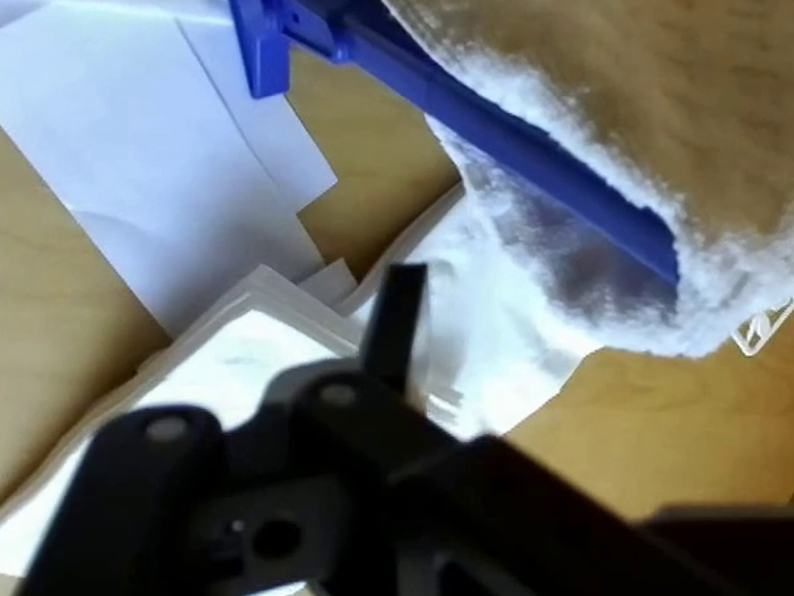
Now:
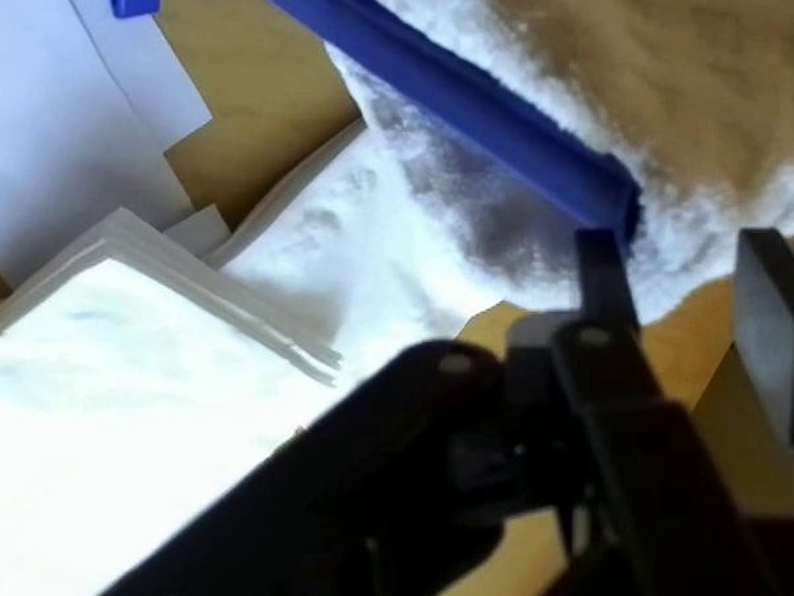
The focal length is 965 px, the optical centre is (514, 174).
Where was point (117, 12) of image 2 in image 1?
[254, 93]
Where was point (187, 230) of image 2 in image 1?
[319, 282]
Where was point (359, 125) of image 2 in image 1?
[463, 183]
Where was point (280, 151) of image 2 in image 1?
[398, 208]
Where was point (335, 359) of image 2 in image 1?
[457, 398]
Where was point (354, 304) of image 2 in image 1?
[472, 346]
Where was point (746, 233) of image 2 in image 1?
moved
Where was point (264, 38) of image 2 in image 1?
[380, 107]
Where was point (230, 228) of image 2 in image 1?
[357, 279]
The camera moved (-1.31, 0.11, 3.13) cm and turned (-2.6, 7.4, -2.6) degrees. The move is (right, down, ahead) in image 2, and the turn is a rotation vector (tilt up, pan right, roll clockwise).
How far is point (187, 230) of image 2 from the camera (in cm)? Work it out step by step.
In image 1: (319, 282)
Lens distortion: small
Without the rotation = (319, 282) rotated by (2.6, -7.4, 2.6) degrees = (182, 229)
Disparity in x = 182 - 187 = -5 px, too small to triangulate
Depth: about 40.3 cm
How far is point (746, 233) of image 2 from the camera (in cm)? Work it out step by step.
In image 1: it moved, so can't triangulate
Depth: about 16.3 cm
